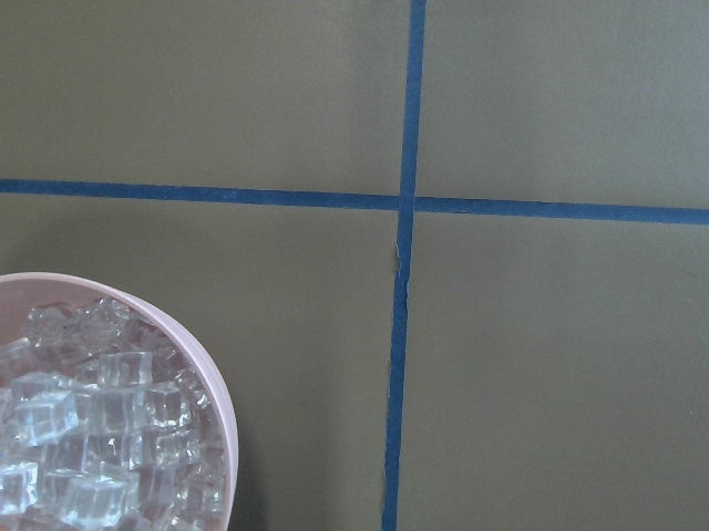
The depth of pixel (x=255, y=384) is 34.7 cm.
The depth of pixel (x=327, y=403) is 34.4 cm.
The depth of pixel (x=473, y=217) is 34.1 cm.
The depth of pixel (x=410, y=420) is 34.1 cm.
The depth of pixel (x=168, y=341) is 31.1 cm.
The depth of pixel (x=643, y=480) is 33.2 cm.
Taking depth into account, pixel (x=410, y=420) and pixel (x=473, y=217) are 14.2 cm apart.
